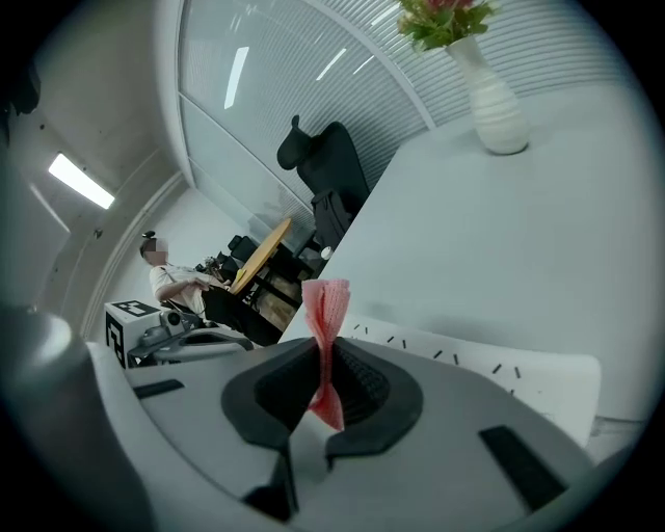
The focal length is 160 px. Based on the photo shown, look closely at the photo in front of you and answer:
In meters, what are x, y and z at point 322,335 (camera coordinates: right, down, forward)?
(-0.004, 0.047, 0.095)

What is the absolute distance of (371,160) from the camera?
2.518 ft

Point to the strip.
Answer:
(499,372)

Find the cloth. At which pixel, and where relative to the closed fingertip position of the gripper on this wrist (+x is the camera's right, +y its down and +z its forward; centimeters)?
[325, 310], offset (0.5, -2.2, -0.8)

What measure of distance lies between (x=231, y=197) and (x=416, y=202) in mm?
2599

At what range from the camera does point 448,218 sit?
196 millimetres

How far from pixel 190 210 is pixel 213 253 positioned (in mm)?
1065

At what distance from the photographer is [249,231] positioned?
9.447 ft

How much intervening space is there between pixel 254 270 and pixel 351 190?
3.103ft

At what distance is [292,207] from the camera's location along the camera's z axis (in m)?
1.55

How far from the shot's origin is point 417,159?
15.35 inches

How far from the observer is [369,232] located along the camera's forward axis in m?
0.33

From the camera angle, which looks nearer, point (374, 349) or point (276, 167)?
point (374, 349)

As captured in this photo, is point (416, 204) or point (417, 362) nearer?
point (417, 362)

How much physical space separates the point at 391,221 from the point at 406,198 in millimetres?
72

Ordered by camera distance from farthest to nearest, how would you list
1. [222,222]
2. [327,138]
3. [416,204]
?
[222,222] → [327,138] → [416,204]

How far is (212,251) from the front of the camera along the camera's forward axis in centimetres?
289.1

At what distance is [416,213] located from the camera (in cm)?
25.7

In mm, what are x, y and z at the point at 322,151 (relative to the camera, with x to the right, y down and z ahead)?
(-30, -582, 725)
